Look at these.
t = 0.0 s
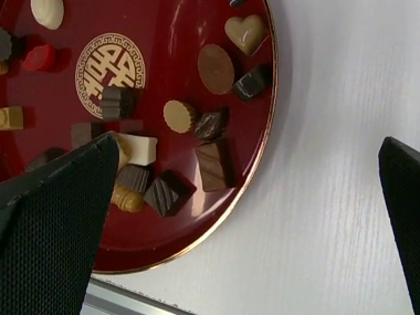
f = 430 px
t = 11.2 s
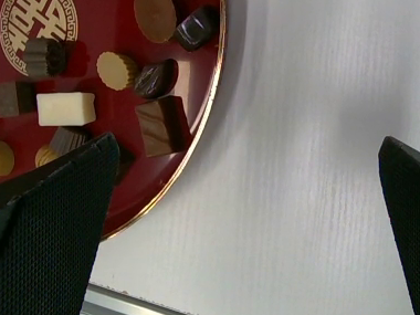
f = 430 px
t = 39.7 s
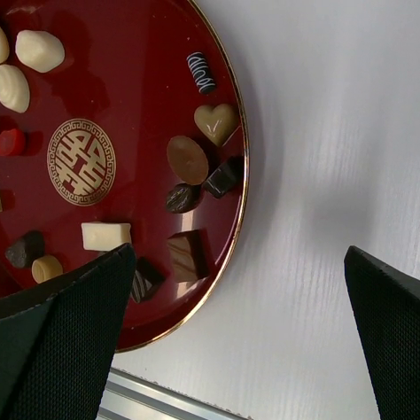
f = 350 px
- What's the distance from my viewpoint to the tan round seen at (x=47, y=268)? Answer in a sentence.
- It's about 29.1 cm away.
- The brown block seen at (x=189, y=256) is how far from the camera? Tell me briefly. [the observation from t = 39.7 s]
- Around 24.1 cm.
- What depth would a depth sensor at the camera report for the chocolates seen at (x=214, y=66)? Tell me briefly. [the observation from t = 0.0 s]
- Roughly 29.7 cm from the viewpoint.
